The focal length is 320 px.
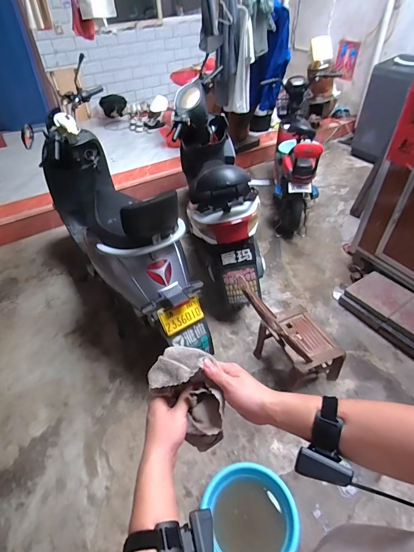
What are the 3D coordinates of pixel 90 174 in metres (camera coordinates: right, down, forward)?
(-0.736, -0.643, 2.011)

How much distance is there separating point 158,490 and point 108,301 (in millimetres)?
1787

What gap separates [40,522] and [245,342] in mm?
1237

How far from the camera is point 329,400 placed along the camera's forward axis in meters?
0.457

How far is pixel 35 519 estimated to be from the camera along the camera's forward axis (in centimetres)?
129.4

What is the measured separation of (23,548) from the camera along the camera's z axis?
1233mm

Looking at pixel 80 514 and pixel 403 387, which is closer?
pixel 80 514

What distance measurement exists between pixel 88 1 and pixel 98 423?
228.1 centimetres

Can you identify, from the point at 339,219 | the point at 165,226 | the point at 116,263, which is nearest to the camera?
the point at 165,226

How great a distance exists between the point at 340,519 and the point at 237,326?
3.345ft

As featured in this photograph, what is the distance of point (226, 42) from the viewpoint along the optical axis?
233.5 cm

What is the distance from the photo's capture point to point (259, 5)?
7.342ft

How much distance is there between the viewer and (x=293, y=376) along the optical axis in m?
1.594

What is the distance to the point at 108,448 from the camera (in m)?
1.479

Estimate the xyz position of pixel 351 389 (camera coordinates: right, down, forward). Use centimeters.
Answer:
(74.0, 58.2, 162.9)

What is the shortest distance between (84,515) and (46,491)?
0.673 feet

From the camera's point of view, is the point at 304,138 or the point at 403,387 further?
the point at 304,138

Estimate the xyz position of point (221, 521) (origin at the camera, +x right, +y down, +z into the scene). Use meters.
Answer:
(0.053, 0.928, 1.205)

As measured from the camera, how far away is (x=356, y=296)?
6.412 ft

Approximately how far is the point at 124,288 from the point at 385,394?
4.635 feet

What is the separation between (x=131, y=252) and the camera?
138.1cm

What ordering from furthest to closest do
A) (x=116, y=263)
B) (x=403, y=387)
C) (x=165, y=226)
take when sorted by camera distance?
1. (x=403, y=387)
2. (x=116, y=263)
3. (x=165, y=226)
